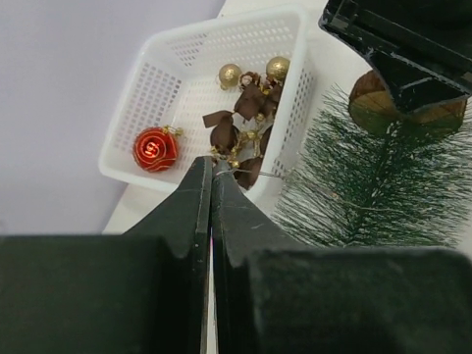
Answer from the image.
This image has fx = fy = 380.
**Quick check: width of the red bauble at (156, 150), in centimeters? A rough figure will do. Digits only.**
7

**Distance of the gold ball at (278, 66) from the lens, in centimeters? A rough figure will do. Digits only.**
55

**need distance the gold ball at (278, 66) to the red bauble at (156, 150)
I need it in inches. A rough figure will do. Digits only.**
9

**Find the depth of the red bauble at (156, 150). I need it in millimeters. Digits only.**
623

